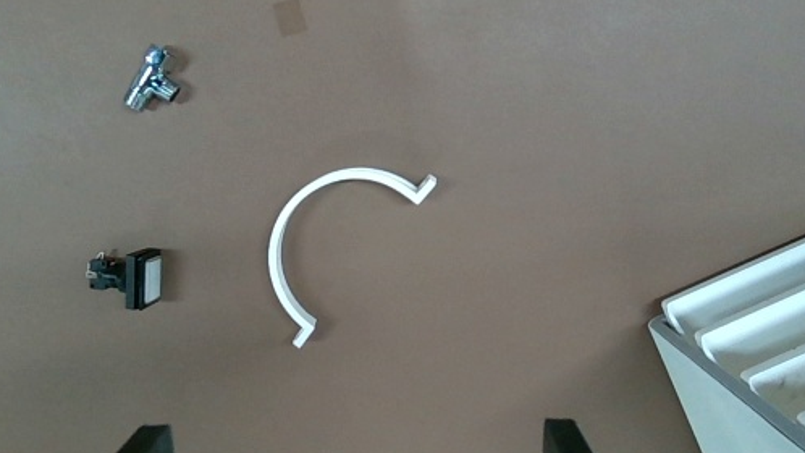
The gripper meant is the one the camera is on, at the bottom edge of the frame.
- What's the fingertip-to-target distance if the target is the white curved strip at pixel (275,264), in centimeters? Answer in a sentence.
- The distance separating the white curved strip at pixel (275,264) from the fingertips is 41.8 cm.
